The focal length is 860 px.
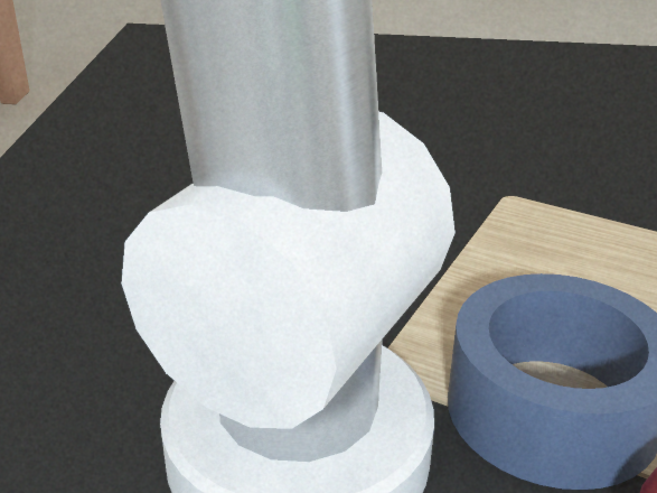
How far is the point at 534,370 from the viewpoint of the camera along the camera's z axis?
0.47 metres

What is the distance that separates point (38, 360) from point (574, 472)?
0.29m

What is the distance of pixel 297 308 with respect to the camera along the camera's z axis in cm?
29.4

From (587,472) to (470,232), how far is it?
23.4 cm

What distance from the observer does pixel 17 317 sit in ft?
1.67

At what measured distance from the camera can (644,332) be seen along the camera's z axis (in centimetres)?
42.4

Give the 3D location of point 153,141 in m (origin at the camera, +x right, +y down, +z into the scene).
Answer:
(-0.146, -0.087, 0.713)

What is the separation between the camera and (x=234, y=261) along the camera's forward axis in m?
0.30

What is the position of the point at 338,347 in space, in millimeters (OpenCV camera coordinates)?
(3, 35, 298)

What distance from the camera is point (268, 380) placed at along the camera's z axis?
32.0 cm

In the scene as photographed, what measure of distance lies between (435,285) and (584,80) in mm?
399

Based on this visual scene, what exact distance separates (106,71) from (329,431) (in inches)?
23.13

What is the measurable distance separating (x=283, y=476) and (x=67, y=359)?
175 millimetres

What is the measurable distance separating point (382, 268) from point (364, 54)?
7.9 centimetres

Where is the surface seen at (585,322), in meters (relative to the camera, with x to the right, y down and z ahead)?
(0.137, 0.040, 0.456)

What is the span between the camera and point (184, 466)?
36.8cm

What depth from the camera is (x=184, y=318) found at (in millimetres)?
328

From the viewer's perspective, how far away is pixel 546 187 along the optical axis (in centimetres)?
65.4
